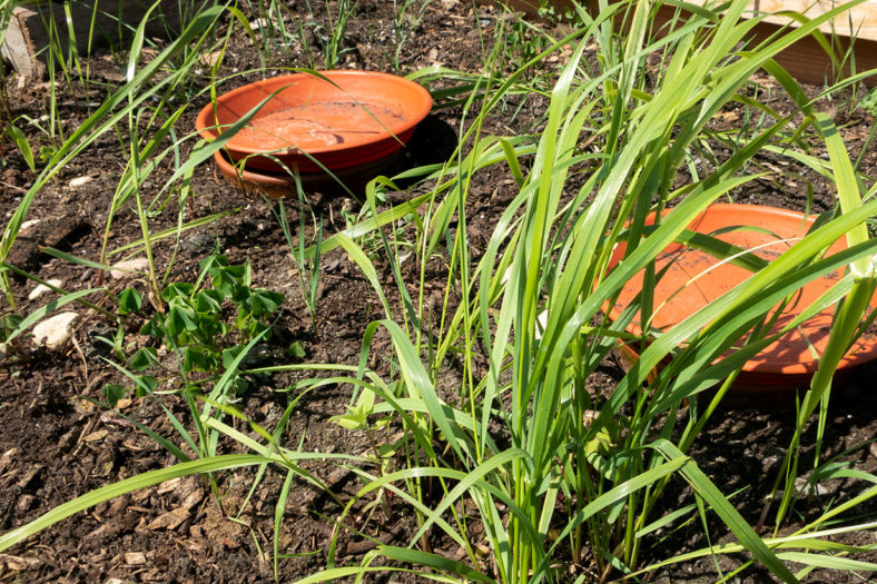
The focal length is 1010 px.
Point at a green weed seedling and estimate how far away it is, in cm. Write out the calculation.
Location: (207, 317)
Edges: (129, 362), (281, 294)
Size in the image = √((281 − 129)² + (362 − 294)²) = 167 px
True size ≈ 12.9 cm
Distance = focal length × true size ÷ size in the image = 1010 × 12.9 ÷ 167 = 78.0 cm
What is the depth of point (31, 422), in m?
0.79
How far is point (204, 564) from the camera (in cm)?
69.7
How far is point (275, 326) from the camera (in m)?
0.87
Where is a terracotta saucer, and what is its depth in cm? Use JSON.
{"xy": [720, 277], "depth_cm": 86.7}
